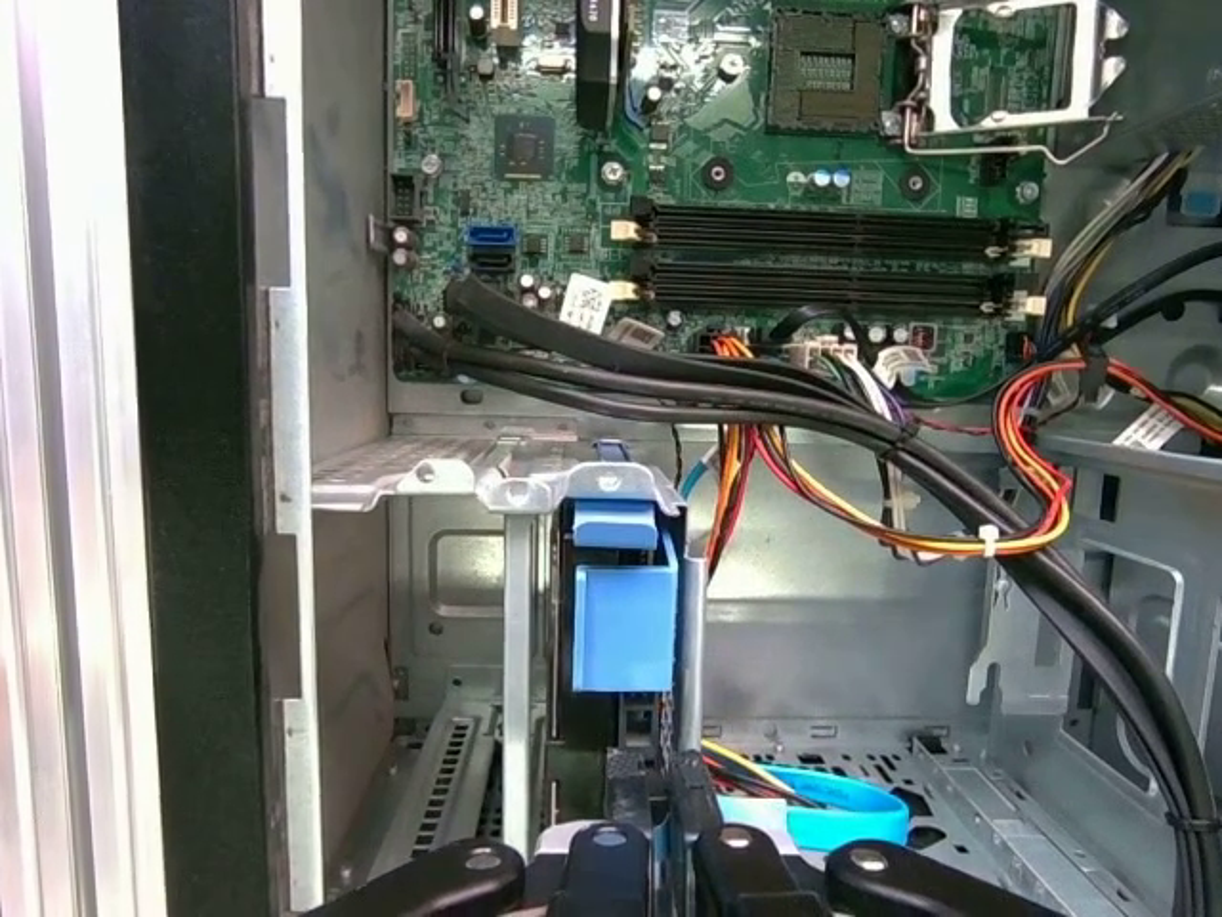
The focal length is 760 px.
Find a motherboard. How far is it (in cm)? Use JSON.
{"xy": [669, 172], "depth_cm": 27.8}
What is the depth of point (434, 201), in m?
0.276
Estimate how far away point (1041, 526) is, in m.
0.218
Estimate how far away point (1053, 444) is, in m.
0.270
